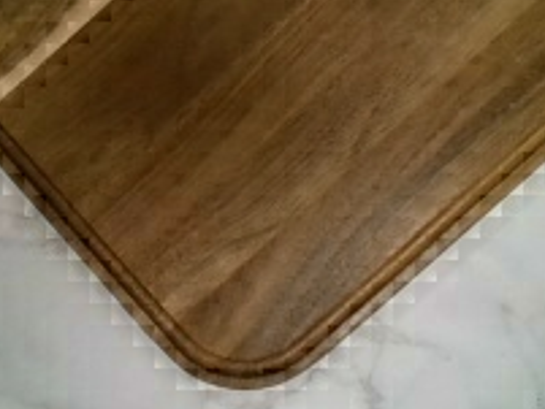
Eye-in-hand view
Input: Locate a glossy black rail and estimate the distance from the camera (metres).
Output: not visible
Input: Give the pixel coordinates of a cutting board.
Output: [313, 120]
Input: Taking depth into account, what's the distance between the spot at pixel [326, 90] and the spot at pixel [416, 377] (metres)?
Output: 0.162 m
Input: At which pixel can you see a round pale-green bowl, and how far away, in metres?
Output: not in view
